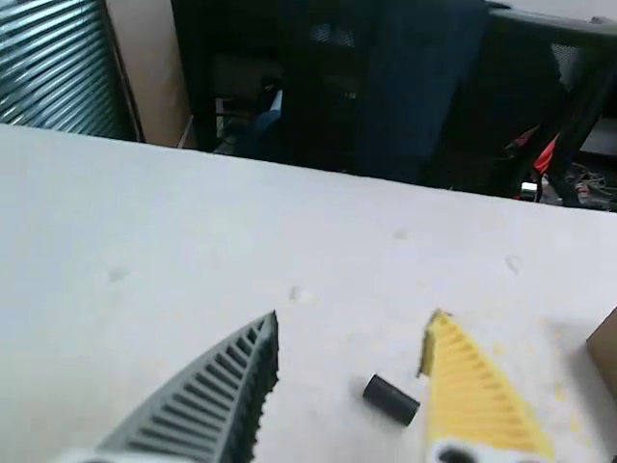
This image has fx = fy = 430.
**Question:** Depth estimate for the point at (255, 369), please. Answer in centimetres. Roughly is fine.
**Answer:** 10 centimetres.

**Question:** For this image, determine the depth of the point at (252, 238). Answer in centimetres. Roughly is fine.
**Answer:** 39 centimetres.

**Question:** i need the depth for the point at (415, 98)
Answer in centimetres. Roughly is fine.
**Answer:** 58 centimetres.

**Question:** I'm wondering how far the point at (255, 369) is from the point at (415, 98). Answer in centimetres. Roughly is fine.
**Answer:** 55 centimetres.

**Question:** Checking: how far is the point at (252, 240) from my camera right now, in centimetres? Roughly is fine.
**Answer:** 39 centimetres.

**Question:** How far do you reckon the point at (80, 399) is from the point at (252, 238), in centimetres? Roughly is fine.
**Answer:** 18 centimetres.

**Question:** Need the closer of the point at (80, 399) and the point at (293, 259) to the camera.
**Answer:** The point at (80, 399).

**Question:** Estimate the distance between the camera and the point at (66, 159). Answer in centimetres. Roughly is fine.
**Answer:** 47 centimetres.

